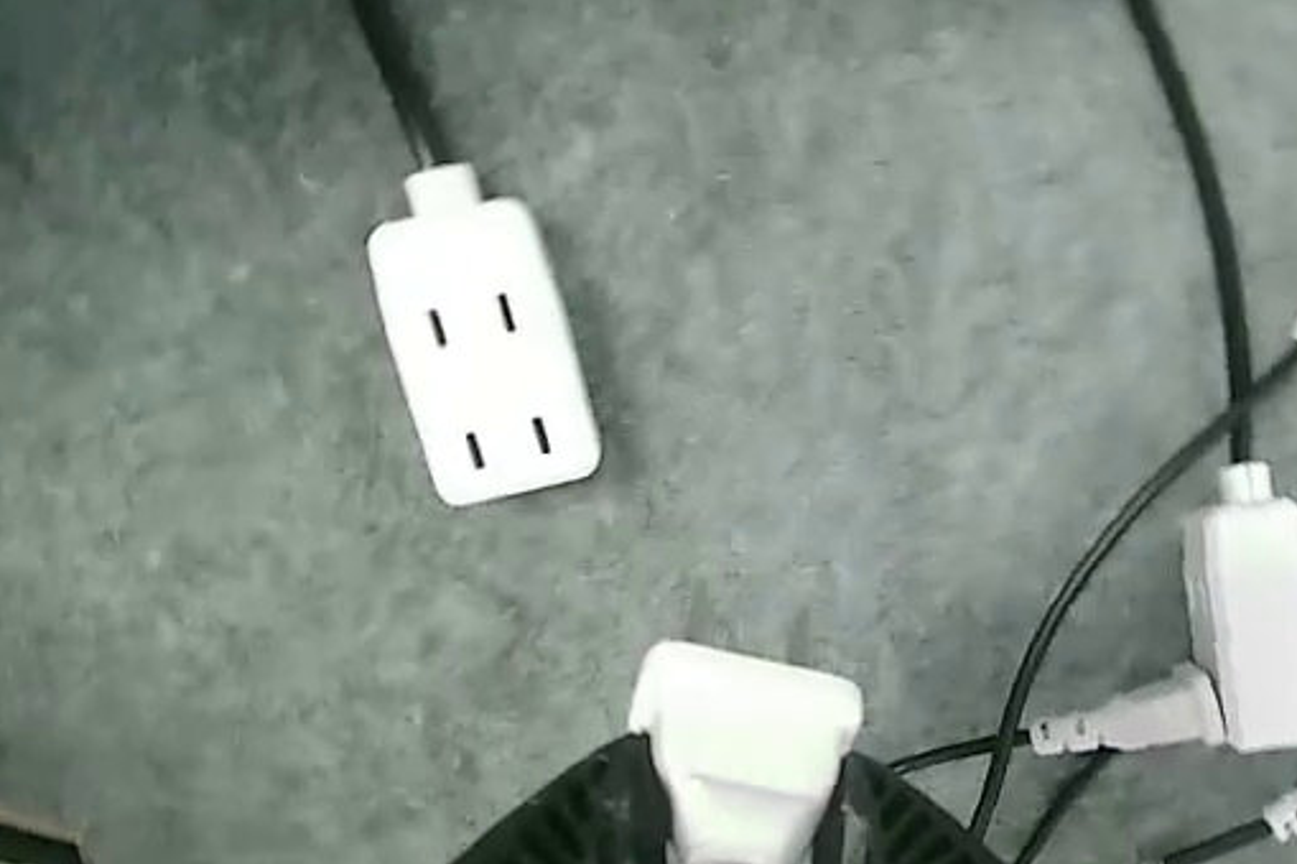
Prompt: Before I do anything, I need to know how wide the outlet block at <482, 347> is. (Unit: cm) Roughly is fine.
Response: 3 cm

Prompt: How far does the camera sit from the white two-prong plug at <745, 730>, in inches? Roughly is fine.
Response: 5 in

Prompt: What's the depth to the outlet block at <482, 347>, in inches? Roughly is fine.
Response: 8 in

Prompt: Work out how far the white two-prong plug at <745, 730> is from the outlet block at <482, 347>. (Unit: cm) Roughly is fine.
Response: 11 cm

